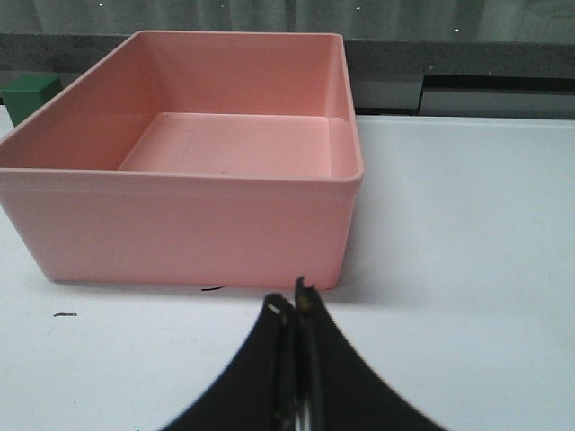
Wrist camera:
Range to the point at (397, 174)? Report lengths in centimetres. Looks like 45.8 centimetres.
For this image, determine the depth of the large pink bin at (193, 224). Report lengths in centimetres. I'd say 28.4 centimetres.
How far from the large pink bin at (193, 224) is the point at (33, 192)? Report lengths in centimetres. Approximately 9.8 centimetres.
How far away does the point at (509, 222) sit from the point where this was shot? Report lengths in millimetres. It's roughly 393 millimetres from the lens.
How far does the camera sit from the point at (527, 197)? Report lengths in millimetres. It's 425 millimetres away.
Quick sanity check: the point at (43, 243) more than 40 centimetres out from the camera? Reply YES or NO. NO
